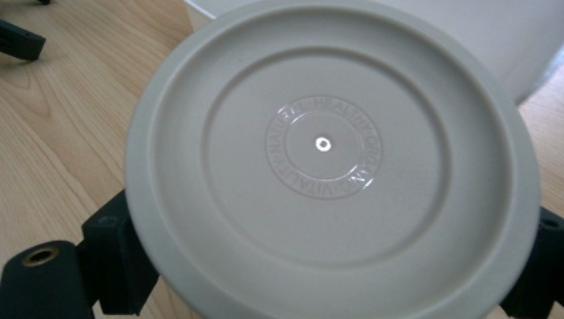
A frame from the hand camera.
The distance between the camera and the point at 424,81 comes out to 8.0 centimetres.
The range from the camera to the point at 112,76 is 23.0 centimetres.
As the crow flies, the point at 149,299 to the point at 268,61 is 12.8 centimetres.
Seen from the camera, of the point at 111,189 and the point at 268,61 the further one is the point at 111,189.
